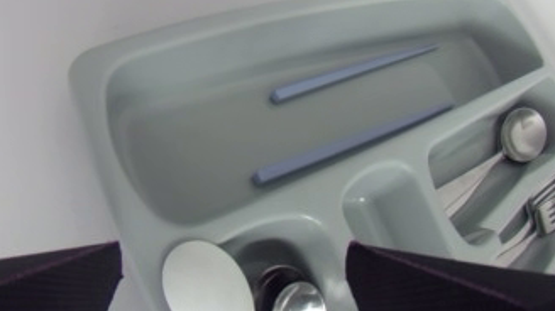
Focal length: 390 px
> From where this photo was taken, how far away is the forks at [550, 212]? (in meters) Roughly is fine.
Roughly 0.26 meters from the viewpoint.
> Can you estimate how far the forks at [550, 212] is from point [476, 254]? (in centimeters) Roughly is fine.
approx 18 centimeters
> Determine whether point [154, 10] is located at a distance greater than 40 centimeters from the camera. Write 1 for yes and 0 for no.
0
